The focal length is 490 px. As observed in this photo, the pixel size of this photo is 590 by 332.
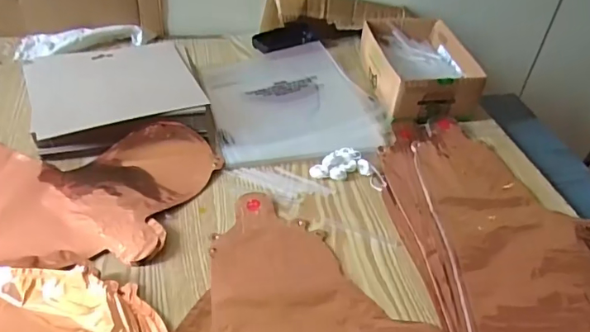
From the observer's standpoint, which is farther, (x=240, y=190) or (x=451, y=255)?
(x=240, y=190)

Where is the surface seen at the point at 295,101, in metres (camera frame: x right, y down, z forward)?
(0.001, -0.091, 0.692)

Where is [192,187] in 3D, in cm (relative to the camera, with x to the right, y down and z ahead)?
(-11.6, 2.4, 55.0)

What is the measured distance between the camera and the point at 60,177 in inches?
21.87

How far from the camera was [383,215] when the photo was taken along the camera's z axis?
538 millimetres

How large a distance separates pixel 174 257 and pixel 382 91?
0.384 meters

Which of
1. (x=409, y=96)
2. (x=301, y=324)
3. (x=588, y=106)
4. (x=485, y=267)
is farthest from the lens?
(x=588, y=106)

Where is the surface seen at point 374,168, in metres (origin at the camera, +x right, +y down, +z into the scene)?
(0.096, 0.002, 0.584)

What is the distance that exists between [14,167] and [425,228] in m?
0.472

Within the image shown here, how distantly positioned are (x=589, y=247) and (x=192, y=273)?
407 millimetres

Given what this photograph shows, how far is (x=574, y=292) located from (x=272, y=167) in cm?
34.1

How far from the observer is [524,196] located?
1.827 ft

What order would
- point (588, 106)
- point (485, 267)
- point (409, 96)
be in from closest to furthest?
point (485, 267)
point (409, 96)
point (588, 106)

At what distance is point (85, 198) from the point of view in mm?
529

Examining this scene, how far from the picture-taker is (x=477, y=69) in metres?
0.691

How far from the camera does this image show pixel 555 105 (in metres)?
1.401

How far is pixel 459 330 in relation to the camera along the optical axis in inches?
16.84

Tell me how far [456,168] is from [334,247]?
7.91 inches

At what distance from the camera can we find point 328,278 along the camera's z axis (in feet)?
1.525

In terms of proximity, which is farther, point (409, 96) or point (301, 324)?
point (409, 96)

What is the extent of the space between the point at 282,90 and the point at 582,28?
101.6cm

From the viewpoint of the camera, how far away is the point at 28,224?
49.5 centimetres

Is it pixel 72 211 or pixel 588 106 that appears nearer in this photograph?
pixel 72 211
